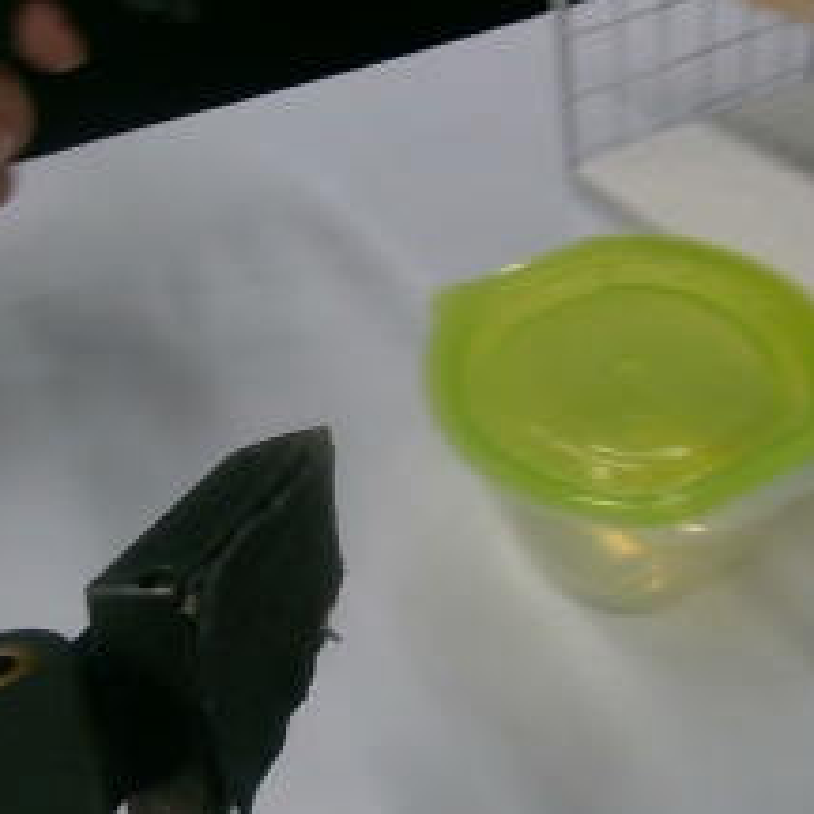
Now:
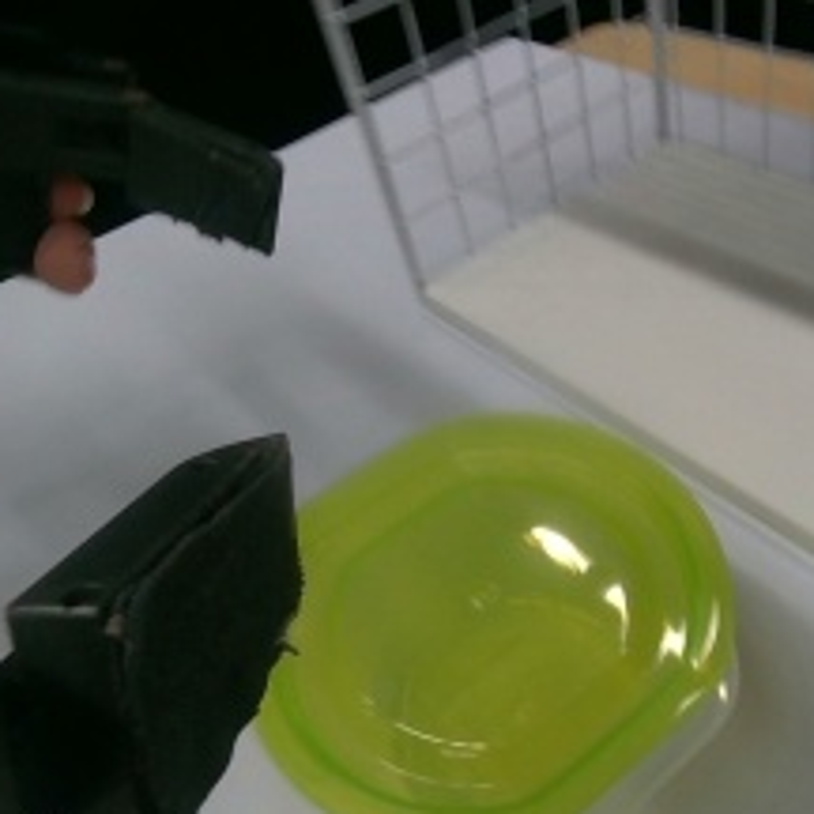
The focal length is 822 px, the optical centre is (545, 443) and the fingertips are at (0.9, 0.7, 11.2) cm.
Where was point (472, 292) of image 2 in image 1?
[623, 174]
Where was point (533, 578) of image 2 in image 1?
[673, 361]
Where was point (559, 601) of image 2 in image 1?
[694, 380]
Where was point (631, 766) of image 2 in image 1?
[740, 497]
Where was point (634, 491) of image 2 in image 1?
[775, 310]
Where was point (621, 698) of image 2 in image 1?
[735, 450]
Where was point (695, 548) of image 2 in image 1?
out of view
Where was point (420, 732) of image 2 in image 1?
[564, 443]
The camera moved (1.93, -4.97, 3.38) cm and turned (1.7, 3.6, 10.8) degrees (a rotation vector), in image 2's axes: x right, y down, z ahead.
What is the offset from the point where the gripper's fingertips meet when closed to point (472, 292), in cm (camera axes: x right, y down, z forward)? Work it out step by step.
Same point in image 1: (623, 174)
Lens distortion: small
Without the rotation = (623, 174) rotated by (-1.7, -3.6, -10.8) degrees = (522, 196)
Shift in y = 196 − 292 = -96 px
Pixels from centre = 196 − 443 = -247 px
Depth = (focal length × move down − pixels from centre × move ahead) ÷ shift = (822 × (-4.97) − (-247) × 3.38) ÷ (-96) = (-4085.34 − (-834.86)) ÷ (-96) = -3250.48 ÷ (-96) = 33.9 cm
Right of the camera = (x − centre x) × depth ÷ focal length = (472 − 545) × 33.9 ÷ 822 = -3.0 cm
Down from the camera = (y − centre y) × depth ÷ focal length = (292 − 443) × 33.9 ÷ 822 = -6.2 cm
From the fingertips = (right, down, depth) − fingertips = (-3.0, -6.2, 33.9) − (0.9, 0.7, 11.2) = (-3.9, -6.9, 22.7) cm
If I closed now, would that point be between the fingertips? no
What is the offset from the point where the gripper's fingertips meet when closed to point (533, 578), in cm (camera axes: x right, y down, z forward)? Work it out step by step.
Same point in image 1: (673, 361)
Lens distortion: small
Without the rotation = (673, 361) rotated by (-1.7, -3.6, -10.8) degrees = (605, 368)
Shift in y = 368 − 578 = -210 px
Pixels from centre = 368 − 443 = -75 px
Depth = (focal length × move down − pixels from centre × move ahead) ÷ shift = (822 × (-4.97) − (-75) × 3.38) ÷ (-210) = (-4085.34 − (-253.5)) ÷ (-210) = -3831.84 ÷ (-210) = 18.2 cm
Right of the camera = (x − centre x) × depth ÷ focal length = (533 − 545) × 18.2 ÷ 822 = -0.3 cm
Down from the camera = (y − centre y) × depth ÷ focal length = (578 − 443) × 18.2 ÷ 822 = 3.0 cm
From the fingertips = (right, down, depth) − fingertips = (-0.3, 3.0, 18.2) − (0.9, 0.7, 11.2) = (-1.2, 2.3, 7.0) cm
If I closed now, would that point be between the fingertips? no
